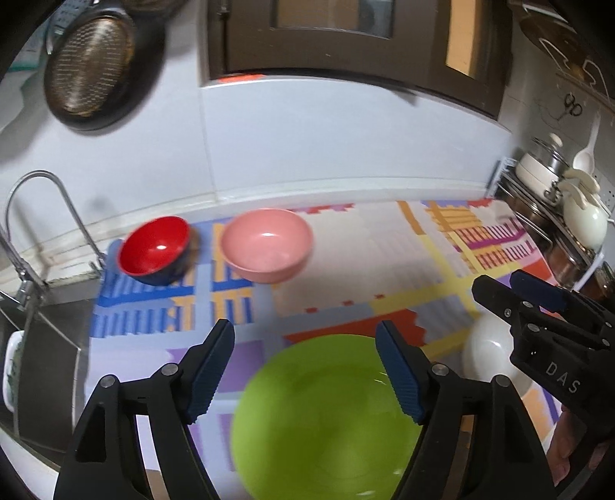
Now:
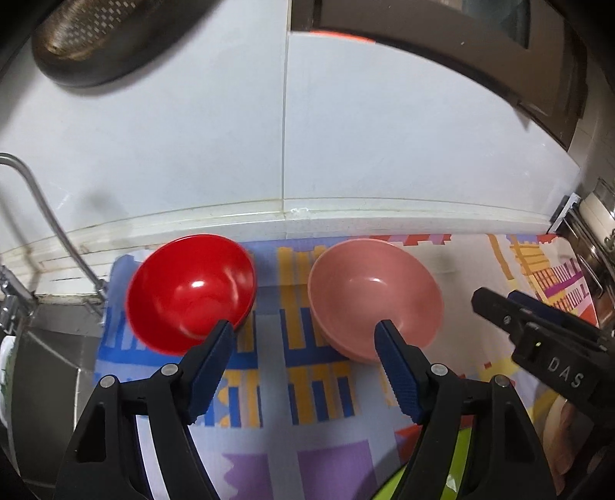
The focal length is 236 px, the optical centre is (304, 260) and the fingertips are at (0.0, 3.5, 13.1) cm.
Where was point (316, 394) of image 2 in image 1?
[229, 307]
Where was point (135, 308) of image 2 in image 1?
[122, 269]
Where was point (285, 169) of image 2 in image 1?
[213, 172]
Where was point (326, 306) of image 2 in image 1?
[235, 254]
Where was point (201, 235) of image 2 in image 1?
[160, 218]
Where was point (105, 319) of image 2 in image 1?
[104, 278]
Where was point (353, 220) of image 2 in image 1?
[266, 200]
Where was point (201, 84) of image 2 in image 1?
[156, 126]
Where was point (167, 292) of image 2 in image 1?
[140, 257]
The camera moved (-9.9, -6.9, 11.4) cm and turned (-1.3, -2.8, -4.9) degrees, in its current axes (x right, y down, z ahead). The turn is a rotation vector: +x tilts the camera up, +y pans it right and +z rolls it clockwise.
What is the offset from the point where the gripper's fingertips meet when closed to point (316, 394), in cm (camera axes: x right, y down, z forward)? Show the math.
Same point in image 1: (229, 307)
Lens distortion: too large to triangulate
Depth by eye ~ 18.1 cm
Right of the camera ~ 1.1 cm
Down from the camera ~ 11.5 cm
From the fingertips = (right, down, depth) - fingertips = (1.1, 11.5, 18.1) - (0.0, 3.5, 13.1) = (1.1, 8.0, 5.0) cm
Would the fingertips close on that exact spot? no
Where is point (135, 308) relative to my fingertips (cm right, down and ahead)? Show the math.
Same point in image 1: (122, 269)
Lens distortion: too large to triangulate
Depth by eye ~ 16.1 cm
Right of the camera ~ -14.4 cm
Down from the camera ~ 4.0 cm
From the fingertips = (right, down, depth) - fingertips = (-14.4, 4.0, 16.1) - (0.0, 3.5, 13.1) = (-14.4, 0.5, 3.0) cm
Would the fingertips close on that exact spot? no
